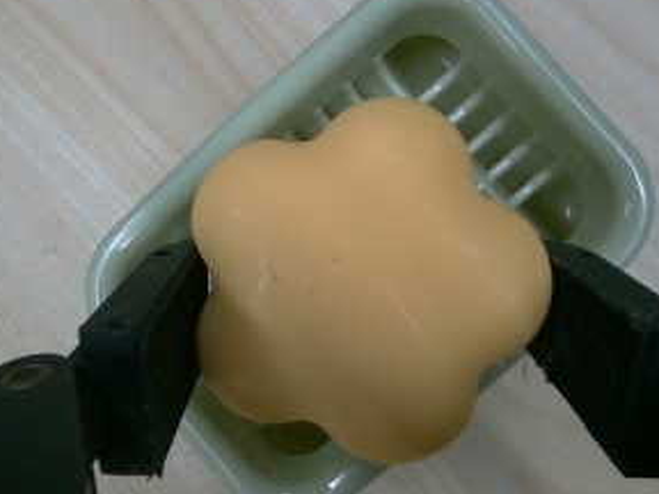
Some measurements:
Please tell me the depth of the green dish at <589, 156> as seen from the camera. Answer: ~0.114 m.
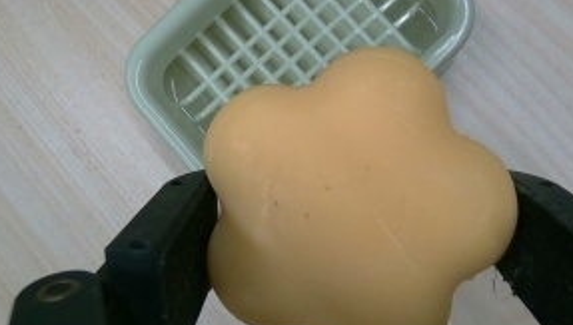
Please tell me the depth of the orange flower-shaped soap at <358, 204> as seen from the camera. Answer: ~0.070 m.
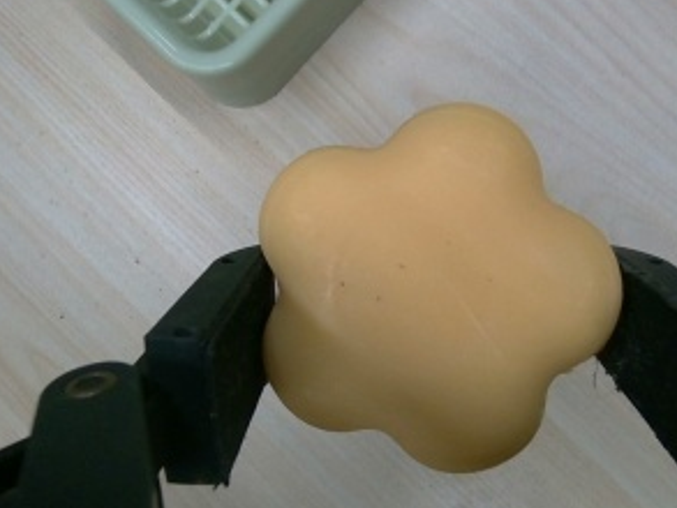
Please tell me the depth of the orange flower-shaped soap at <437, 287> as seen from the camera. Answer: ~0.071 m.
